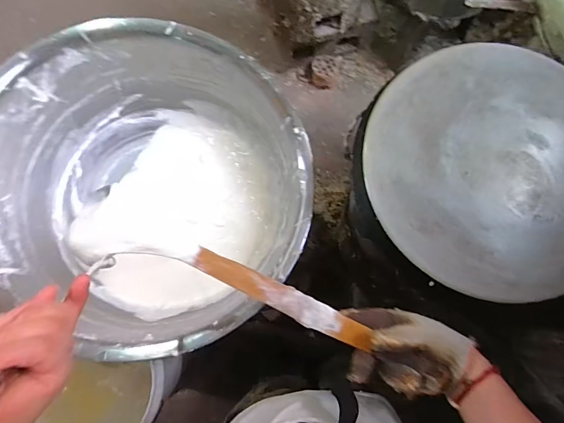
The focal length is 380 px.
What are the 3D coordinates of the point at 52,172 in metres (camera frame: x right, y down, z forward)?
(-0.447, -0.074, 0.774)

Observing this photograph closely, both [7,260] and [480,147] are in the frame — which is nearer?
[480,147]

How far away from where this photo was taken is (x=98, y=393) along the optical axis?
2.280ft

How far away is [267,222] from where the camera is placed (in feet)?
2.592

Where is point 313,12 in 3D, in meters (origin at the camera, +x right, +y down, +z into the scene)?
(0.100, -0.604, 1.163)

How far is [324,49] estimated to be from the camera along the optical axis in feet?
4.806

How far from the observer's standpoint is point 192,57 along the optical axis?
0.712 metres

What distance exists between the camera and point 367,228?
21.22 inches

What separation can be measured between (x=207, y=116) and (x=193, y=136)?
5.4 cm

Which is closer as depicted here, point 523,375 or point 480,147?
point 480,147

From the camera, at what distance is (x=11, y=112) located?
26.34 inches

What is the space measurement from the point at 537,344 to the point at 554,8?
758mm

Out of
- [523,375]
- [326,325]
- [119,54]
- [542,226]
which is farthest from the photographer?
[523,375]

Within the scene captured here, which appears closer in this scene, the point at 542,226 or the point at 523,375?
the point at 542,226

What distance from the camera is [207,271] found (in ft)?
1.491

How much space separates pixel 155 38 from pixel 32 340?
57.7 cm

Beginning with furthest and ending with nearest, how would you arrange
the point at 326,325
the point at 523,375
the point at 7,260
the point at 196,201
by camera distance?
the point at 523,375, the point at 196,201, the point at 7,260, the point at 326,325

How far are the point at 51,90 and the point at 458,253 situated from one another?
2.397 ft

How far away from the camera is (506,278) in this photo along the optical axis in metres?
0.500

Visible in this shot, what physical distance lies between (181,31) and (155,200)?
333mm

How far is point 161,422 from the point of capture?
1.284 m

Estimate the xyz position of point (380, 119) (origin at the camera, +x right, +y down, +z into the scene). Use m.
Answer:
(0.143, -0.132, 0.535)

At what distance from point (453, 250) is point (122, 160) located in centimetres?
66.7
